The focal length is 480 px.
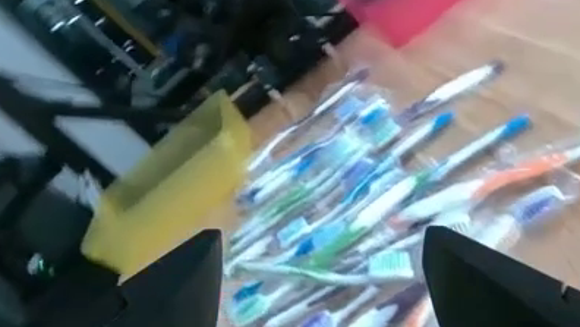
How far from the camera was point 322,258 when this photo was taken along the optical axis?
0.36m

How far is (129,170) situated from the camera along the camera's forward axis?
74.7 cm

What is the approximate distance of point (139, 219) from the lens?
600 mm

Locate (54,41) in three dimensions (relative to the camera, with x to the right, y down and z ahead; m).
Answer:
(-1.763, -0.911, 3.513)

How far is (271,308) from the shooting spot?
37.0 centimetres

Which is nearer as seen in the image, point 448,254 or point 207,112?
point 448,254

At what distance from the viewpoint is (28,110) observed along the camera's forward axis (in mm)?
687

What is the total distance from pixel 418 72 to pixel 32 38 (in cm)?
371.8

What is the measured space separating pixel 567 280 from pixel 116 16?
381.8 cm

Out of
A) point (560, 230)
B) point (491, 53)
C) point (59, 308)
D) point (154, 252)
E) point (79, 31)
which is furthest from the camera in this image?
point (79, 31)

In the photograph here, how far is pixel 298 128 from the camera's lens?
0.59 metres

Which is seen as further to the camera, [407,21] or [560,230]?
[407,21]

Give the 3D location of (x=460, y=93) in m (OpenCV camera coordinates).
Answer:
(0.148, -0.061, 0.413)

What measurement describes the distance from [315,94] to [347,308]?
373mm

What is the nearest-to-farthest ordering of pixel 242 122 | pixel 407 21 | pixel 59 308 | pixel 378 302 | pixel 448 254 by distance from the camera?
1. pixel 448 254
2. pixel 378 302
3. pixel 407 21
4. pixel 242 122
5. pixel 59 308

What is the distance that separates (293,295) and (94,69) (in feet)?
12.17

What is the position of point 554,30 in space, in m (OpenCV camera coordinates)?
(0.217, -0.109, 0.388)

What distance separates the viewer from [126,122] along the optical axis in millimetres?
731

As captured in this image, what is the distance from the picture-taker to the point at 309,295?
34.9cm

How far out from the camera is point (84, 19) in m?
3.51

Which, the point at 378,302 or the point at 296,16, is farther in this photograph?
the point at 296,16

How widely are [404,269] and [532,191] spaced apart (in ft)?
0.30

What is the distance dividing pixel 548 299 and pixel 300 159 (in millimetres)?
454
